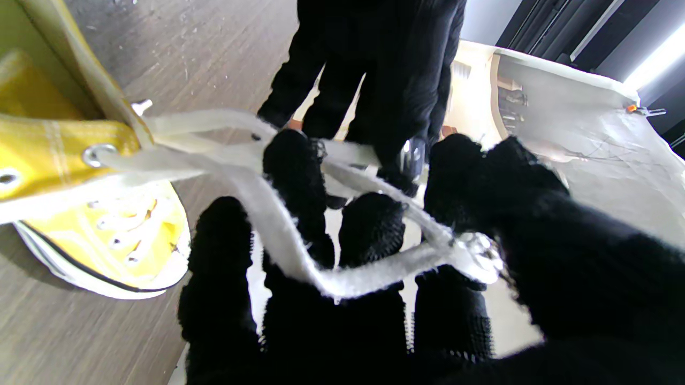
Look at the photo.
Operator: For this image, determine the depth of the spot at <71, 329>. Roughly is fine.
Robot: 8 in
Operator: Which object, the spot at <227, 269> or the spot at <236, 107>, has more distance to the camera?
Robot: the spot at <236, 107>
Operator: Tell me which of the spot at <432, 100> and the spot at <485, 213> sits nearer to the lens.
Robot: the spot at <485, 213>
Operator: I'd like the distance from the camera to the spot at <420, 25>. Roughly is fine.
Robot: 4 in
